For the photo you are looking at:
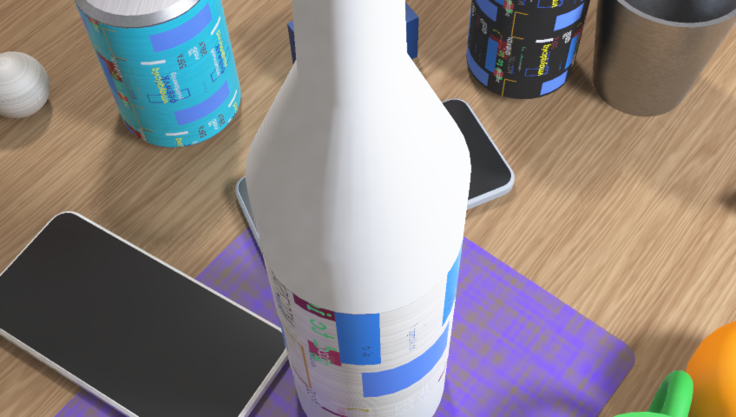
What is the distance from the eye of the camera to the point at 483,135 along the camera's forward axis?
532mm

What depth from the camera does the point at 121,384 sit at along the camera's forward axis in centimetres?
45.5

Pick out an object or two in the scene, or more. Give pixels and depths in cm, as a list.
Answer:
- ball (22, 85): 53.1 cm

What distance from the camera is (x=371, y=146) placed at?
26.2 cm

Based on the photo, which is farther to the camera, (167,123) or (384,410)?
(167,123)

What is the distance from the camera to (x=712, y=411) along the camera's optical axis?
40.0cm

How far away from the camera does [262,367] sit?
1.501ft

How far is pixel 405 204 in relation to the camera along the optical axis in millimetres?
277

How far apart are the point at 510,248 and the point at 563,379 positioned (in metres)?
0.080

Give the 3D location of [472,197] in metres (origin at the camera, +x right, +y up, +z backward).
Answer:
(0.059, 0.006, -0.509)

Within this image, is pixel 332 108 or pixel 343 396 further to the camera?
pixel 343 396

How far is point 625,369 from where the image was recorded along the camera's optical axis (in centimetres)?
46.1

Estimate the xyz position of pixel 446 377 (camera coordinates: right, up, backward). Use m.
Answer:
(0.040, -0.086, -0.461)

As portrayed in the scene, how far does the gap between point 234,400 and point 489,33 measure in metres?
0.247

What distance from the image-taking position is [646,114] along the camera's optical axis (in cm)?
54.5

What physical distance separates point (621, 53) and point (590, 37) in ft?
0.264

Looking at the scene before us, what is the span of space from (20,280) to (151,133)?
11.0 centimetres

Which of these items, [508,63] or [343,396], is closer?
[343,396]
